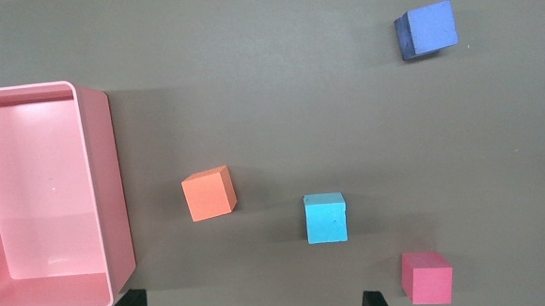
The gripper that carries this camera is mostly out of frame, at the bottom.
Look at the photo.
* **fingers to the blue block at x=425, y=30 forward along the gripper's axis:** 34 cm
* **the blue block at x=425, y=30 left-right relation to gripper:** right
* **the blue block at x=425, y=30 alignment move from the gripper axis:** 21 cm to the right, 21 cm up
